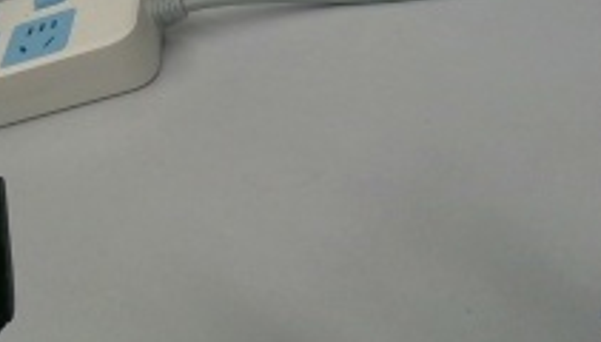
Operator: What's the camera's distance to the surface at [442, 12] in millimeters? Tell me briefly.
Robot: The surface at [442, 12] sits about 263 mm away.
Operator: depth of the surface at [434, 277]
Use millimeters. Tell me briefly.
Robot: 192 mm from the camera.
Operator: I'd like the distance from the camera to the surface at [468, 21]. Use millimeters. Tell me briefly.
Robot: Around 256 mm.
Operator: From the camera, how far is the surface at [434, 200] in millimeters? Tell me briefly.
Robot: Maybe 208 mm.
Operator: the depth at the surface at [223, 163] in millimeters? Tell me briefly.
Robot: Somewhere near 240 mm.
